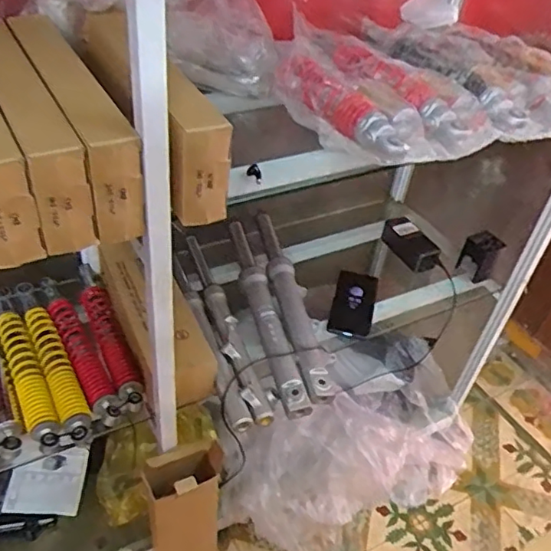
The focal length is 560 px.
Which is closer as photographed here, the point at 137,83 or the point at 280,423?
the point at 137,83

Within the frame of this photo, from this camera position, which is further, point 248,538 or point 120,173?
point 248,538

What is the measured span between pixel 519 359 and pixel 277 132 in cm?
109.2

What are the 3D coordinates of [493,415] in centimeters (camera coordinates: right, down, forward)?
(55.9, 36.4, 148.4)

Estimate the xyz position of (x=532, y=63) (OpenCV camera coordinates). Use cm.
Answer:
(38.7, -31.8, 91.1)

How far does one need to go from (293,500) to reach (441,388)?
0.414 m

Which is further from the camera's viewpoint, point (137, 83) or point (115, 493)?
point (115, 493)

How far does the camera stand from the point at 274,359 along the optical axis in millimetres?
901

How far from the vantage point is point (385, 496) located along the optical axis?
4.174 feet

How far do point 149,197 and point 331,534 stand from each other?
0.895 metres

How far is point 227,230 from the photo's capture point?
1142 millimetres

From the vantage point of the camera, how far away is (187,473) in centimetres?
86.2

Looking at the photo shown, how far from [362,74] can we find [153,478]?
2.237ft

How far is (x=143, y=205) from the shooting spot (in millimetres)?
576

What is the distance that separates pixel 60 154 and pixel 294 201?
2.415 ft

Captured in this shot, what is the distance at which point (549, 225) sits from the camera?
1.016 m

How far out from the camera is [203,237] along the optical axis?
3.727 ft

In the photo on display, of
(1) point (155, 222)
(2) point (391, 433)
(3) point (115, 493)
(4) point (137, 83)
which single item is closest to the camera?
(4) point (137, 83)

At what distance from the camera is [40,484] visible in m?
1.073

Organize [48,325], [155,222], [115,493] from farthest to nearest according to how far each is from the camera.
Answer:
[115,493]
[48,325]
[155,222]

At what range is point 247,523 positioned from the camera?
1.130 meters

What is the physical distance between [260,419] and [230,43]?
55.7 cm

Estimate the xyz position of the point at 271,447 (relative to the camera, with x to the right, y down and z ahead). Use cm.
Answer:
(-0.8, 33.8, 108.9)
